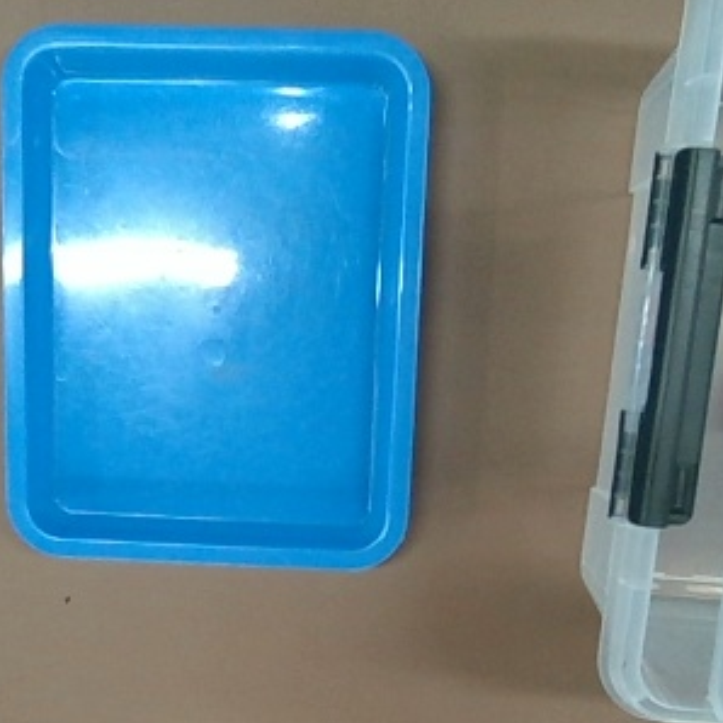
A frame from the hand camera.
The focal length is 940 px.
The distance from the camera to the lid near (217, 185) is 23.7 inches.
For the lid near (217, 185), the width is 10.3 inches.
